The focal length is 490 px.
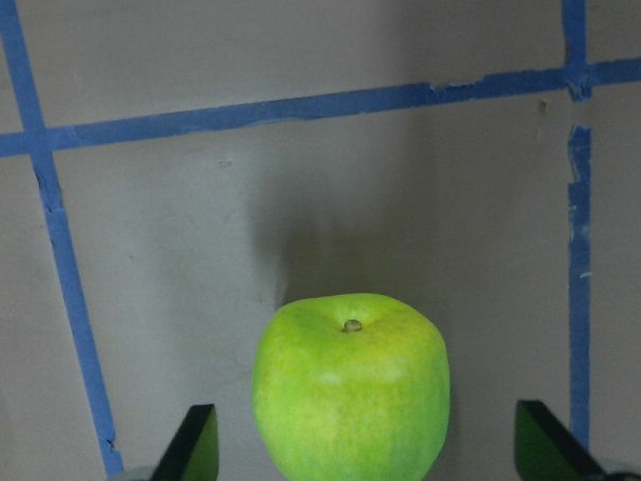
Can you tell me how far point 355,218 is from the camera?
0.221 metres

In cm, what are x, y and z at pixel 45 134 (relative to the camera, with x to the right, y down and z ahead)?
(-12.0, -4.6, 21.3)

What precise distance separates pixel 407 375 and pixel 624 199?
131 millimetres

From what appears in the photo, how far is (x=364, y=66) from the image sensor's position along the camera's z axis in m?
0.205

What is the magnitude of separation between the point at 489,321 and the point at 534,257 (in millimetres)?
36

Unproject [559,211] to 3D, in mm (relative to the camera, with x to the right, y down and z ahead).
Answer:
(108, -13, 219)

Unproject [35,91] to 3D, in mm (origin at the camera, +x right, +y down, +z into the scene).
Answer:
(-122, -64, 209)

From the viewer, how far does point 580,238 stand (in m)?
0.222

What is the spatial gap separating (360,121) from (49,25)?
0.136m

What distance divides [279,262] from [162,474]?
0.404ft

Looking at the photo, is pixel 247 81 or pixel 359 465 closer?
pixel 359 465

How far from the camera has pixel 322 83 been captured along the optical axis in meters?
0.207

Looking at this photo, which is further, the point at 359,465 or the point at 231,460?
the point at 231,460

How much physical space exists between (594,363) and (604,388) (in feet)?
0.050

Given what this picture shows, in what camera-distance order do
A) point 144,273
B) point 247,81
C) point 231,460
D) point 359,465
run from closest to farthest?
point 359,465 → point 247,81 → point 144,273 → point 231,460

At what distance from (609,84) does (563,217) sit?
0.059 metres

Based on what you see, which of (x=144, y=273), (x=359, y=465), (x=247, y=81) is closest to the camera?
(x=359, y=465)

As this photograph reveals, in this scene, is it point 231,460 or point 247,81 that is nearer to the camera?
point 247,81

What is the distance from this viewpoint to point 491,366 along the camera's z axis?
9.31 inches

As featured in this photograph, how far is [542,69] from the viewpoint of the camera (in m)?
0.205

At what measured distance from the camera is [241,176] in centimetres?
21.7

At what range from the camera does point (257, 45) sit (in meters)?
0.204

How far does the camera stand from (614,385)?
23.8cm
